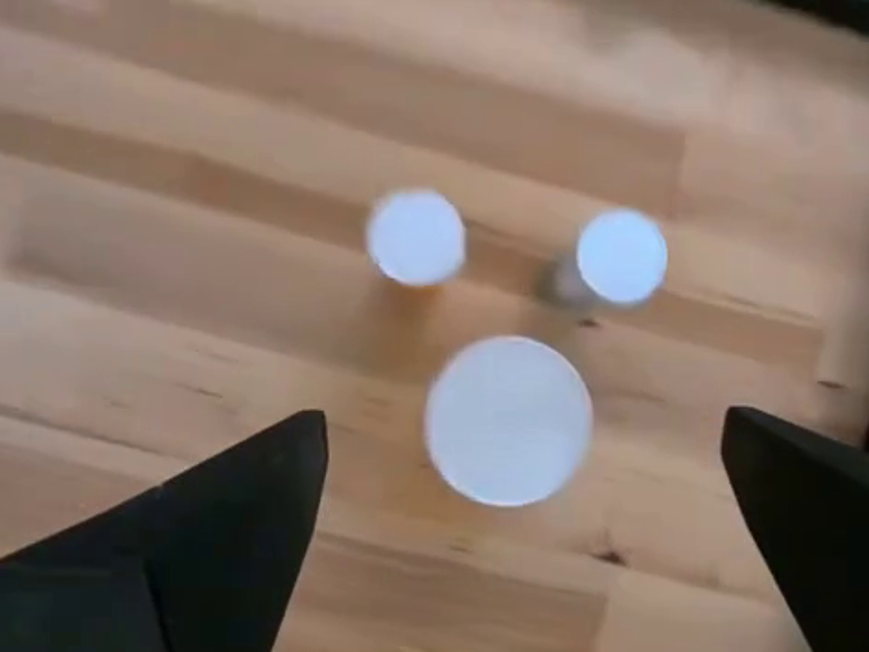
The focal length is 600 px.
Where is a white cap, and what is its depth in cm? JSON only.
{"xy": [507, 420], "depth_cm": 14.9}
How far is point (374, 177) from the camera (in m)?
0.22
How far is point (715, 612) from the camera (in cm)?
22.1
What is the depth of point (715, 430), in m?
0.22
